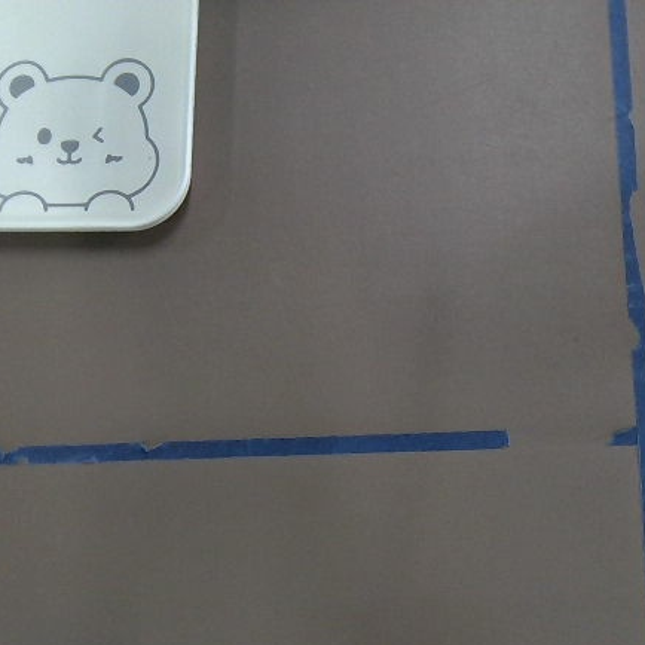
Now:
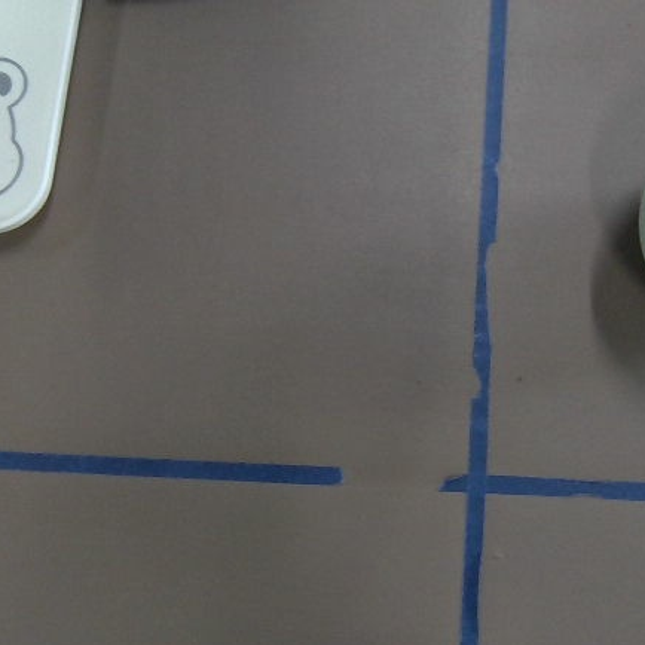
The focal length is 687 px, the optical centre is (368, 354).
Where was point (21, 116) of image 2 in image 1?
[152, 114]
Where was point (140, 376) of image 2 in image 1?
[296, 357]
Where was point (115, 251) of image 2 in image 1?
[258, 237]
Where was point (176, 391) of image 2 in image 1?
[333, 368]
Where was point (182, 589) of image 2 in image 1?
[360, 563]
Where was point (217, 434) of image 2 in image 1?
[379, 407]
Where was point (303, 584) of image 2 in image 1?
[482, 550]
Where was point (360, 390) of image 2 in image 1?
[517, 351]
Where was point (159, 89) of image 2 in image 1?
[284, 74]
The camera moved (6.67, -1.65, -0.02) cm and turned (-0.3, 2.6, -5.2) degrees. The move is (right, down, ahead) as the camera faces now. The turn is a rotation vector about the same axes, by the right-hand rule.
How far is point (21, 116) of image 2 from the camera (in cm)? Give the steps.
In image 1: (152, 114)
Lens distortion: small
With the camera's turn undone = (152, 114) rotated by (0.3, -2.6, 5.2) degrees = (140, 86)
Disparity in x = 140 - 21 = 119 px
Pixels from centre = 140 - 368 = -228 px
Depth = (focal length * move right - pixels from centre * move ahead) / disparity = (687 * 6.67 - (-228) * (-0.02)) / 119 = (4582.29 - 4.56) / 119 = 4577.73 / 119 = 38.5 cm
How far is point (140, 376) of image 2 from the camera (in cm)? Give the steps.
In image 1: (296, 357)
Lens distortion: small
With the camera's turn undone = (296, 357) rotated by (0.3, -2.6, 5.2) degrees = (265, 345)
Disparity in x = 265 - 140 = 125 px
Pixels from centre = 265 - 368 = -103 px
Depth = (focal length * move right - pixels from centre * move ahead) / disparity = (687 * 6.67 - (-103) * (-0.02)) / 125 = (4582.29 - 2.06) / 125 = 4580.23 / 125 = 36.6 cm
